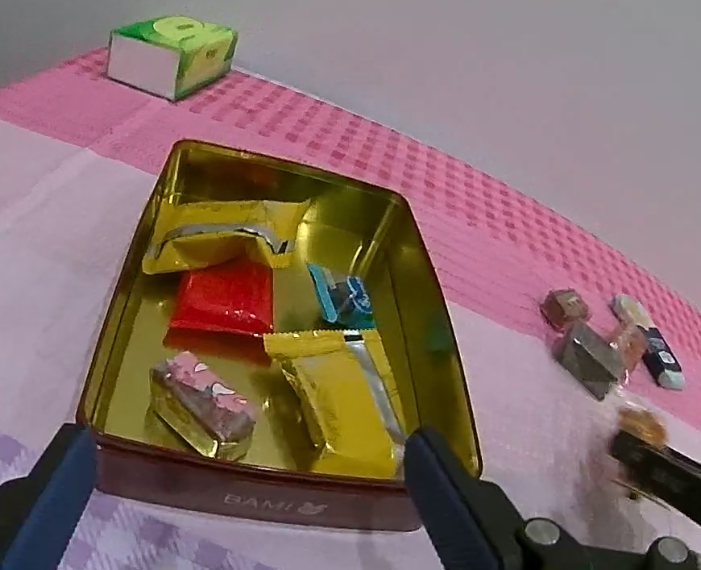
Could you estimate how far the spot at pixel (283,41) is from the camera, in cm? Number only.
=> 57.3
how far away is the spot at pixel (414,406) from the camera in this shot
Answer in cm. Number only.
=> 28.6
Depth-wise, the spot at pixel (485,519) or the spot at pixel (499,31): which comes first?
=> spot at pixel (485,519)
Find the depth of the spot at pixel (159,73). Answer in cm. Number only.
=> 45.1
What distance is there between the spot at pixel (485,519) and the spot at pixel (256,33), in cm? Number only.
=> 62.6
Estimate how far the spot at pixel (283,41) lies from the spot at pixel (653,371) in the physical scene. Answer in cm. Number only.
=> 57.0
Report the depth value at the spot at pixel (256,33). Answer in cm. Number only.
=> 57.1
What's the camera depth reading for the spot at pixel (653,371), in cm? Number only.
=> 43.5
